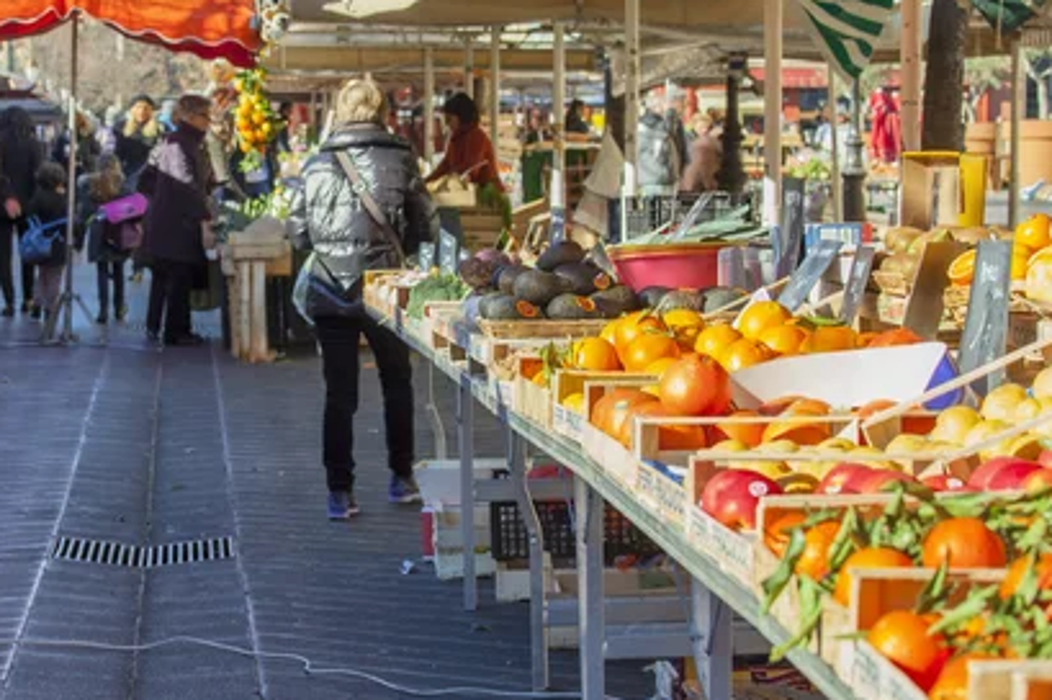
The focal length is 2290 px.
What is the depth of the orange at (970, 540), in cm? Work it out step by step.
Edge pixels: (922, 546), (1005, 546)
Physical span ≈ 11.2 cm
Span in the image = 1005 - 922 = 83 px
Depth = focal length * physical span / span in the image = 2290 * 11.2 / 83 = 309.0 cm
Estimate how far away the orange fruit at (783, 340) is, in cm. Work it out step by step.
Edge pixels: (759, 338), (808, 338)
Physical span ≈ 11.3 cm
Span in the image = 808 - 759 = 49 px
Depth = focal length * physical span / span in the image = 2290 * 11.3 / 49 = 528.1 cm
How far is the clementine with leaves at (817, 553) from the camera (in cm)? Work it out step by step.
Edge pixels: (831, 519), (814, 579)
Physical span ≈ 8.6 cm
Span in the image = sqrt((831 - 814)^2 + (579 - 519)^2) = 62 px
Depth = focal length * physical span / span in the image = 2290 * 8.6 / 62 = 317.6 cm
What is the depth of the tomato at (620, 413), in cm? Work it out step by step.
Edge pixels: (639, 388), (605, 434)
Physical span ≈ 11.9 cm
Span in the image = sqrt((639 - 605)^2 + (434 - 388)^2) = 57 px
Depth = focal length * physical span / span in the image = 2290 * 11.9 / 57 = 478.1 cm
